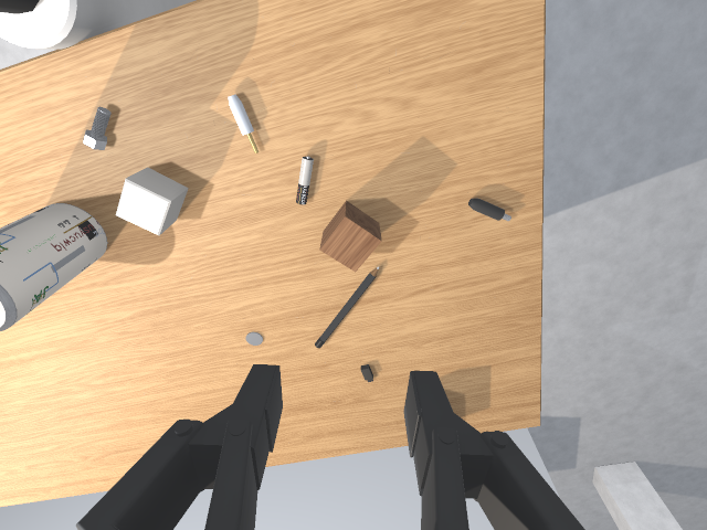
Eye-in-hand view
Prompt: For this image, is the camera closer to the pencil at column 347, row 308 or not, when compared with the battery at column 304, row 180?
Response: No.

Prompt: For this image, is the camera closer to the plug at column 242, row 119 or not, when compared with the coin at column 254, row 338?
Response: Yes.

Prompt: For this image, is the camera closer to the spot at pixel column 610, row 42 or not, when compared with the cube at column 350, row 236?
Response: No.

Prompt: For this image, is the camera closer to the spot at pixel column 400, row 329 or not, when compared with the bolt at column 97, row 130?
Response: No.

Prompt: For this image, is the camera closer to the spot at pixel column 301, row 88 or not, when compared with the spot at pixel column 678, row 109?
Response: Yes.

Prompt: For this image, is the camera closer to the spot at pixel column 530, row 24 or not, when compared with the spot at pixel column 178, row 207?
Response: Yes.

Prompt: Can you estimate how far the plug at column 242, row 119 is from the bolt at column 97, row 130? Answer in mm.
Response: 126

